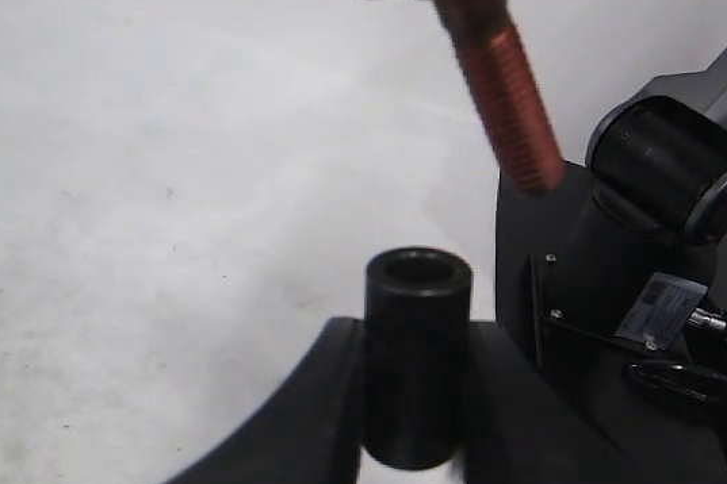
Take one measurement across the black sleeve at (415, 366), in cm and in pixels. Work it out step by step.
True span ~ 3.7 cm
Edges: (411, 471), (420, 246)
Span in the image = sqrt((420 - 411)**2 + (471 - 246)**2) = 225 px
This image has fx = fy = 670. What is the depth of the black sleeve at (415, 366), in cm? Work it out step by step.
Distance from the camera = focal length * true span / span in the image = 670 * 3.7 / 225 = 11.0 cm
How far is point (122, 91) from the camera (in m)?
0.578
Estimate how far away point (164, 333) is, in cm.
37.2
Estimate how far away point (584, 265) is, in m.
0.454
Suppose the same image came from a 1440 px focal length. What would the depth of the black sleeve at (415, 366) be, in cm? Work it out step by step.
Distance from the camera = focal length * true span / span in the image = 1440 * 3.7 / 225 = 23.7 cm
